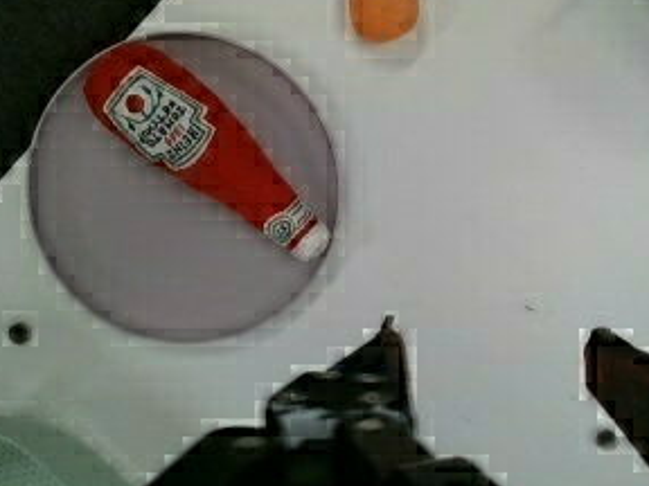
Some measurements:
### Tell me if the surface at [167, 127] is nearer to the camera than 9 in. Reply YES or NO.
NO

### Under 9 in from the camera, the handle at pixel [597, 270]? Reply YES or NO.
I can't tell, because I don't see any handle.

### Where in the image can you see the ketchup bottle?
[201, 147]

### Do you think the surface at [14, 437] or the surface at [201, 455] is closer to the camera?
the surface at [201, 455]

